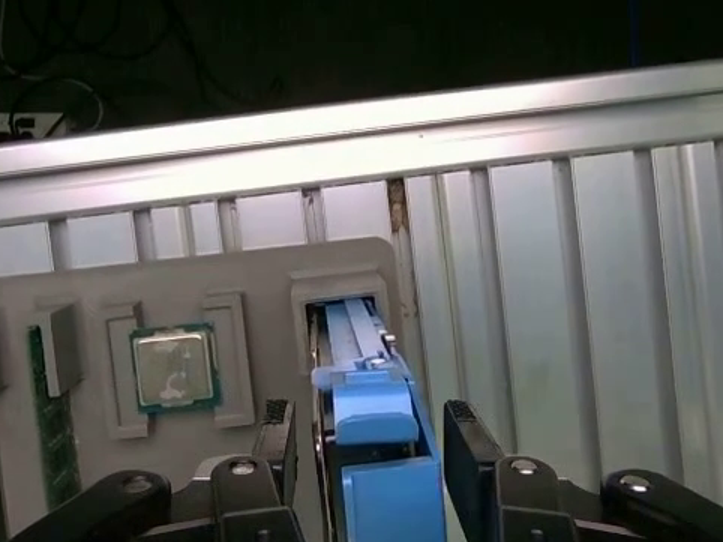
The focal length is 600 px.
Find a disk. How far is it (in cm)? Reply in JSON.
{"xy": [351, 344], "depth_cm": 17.9}
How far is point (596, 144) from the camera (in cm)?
28.2
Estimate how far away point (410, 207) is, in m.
0.280
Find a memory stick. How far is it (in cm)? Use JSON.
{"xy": [45, 425], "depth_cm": 24.5}
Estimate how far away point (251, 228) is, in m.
0.277
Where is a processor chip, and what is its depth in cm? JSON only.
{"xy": [173, 367], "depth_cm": 25.7}
